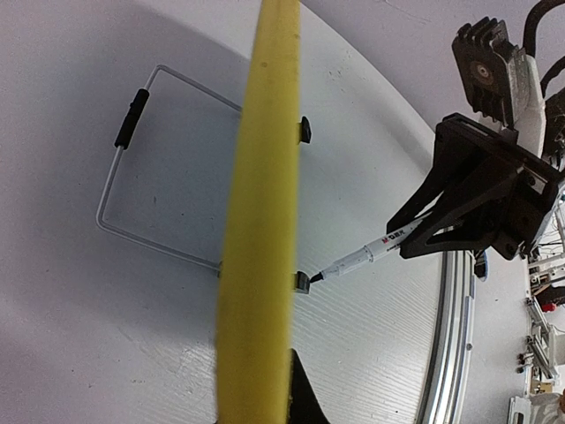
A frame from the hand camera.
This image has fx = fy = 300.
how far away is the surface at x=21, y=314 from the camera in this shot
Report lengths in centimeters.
I'd say 13.7 centimeters.
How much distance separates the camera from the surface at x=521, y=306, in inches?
Approximately 23.2 inches.
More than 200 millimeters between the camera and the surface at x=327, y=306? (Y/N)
Y
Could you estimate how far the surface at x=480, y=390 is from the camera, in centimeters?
Depth: 36.1 centimeters.
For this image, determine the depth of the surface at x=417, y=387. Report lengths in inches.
It's roughly 11.6 inches from the lens.
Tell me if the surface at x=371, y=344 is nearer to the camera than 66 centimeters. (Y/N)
Y
